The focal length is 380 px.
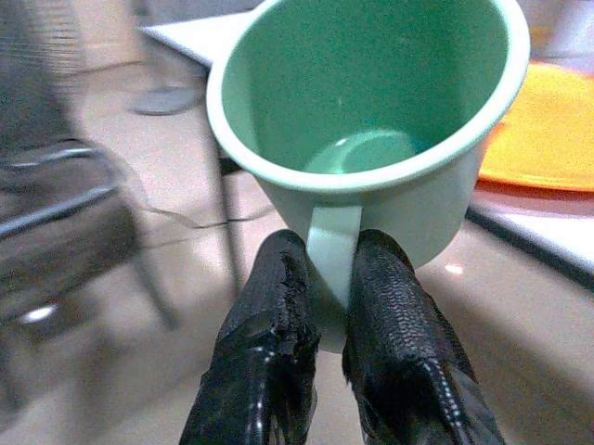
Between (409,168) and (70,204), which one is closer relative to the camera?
(409,168)

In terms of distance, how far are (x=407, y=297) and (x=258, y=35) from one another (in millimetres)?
96

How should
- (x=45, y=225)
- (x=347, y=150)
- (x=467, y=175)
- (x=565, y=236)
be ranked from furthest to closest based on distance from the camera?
(x=45, y=225)
(x=565, y=236)
(x=347, y=150)
(x=467, y=175)

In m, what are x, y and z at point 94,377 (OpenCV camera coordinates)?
(-0.457, 0.358, 0.844)

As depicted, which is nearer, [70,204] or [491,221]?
[491,221]

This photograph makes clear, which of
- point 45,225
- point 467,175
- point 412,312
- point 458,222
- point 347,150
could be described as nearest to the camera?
point 412,312

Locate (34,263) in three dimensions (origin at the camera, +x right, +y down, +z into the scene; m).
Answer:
(-0.382, 0.065, 0.545)

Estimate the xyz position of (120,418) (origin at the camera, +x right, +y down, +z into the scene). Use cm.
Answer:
(-37.7, 42.5, 79.8)

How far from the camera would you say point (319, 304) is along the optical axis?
3.32 inches

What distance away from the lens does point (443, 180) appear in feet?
0.271

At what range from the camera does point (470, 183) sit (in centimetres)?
9.7

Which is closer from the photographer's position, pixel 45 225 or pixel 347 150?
pixel 347 150

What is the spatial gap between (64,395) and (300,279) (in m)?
0.987

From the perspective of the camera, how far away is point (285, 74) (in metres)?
0.134

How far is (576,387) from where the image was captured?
803mm

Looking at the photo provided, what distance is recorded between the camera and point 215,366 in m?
0.059

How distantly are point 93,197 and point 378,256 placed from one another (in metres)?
0.637

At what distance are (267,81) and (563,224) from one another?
0.700ft

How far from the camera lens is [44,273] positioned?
560 mm

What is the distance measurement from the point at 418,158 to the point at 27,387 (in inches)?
41.78

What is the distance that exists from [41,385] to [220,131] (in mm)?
1008

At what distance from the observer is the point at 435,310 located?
0.210ft

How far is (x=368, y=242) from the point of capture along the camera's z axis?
0.268 feet
